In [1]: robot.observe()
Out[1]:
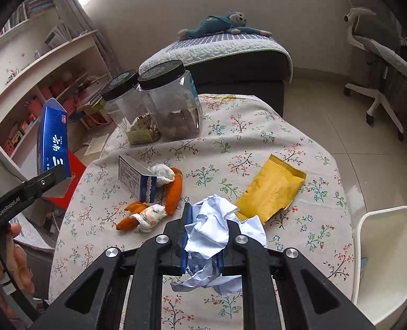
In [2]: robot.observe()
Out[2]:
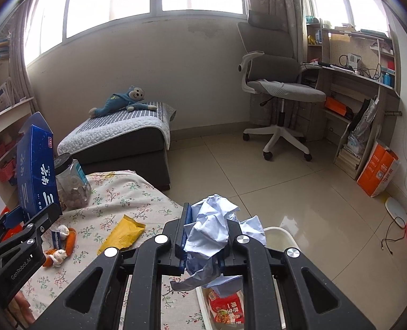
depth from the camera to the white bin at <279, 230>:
31.6 centimeters.
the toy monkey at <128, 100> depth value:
84.9 centimeters.
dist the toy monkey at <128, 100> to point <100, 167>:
43.5 centimeters.
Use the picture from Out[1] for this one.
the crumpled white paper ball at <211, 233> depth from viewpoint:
8.4 centimeters.
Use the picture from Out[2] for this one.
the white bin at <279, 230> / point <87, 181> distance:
57.0 centimeters.
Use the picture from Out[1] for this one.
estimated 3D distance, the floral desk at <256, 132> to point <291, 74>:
35.5 centimeters.
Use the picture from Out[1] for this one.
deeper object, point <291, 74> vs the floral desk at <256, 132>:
Point <291, 74>.
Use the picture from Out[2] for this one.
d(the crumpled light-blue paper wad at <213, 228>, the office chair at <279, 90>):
89.8 centimeters.
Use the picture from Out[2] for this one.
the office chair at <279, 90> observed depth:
75.4 centimeters.
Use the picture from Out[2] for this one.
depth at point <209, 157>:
109.9 centimeters.
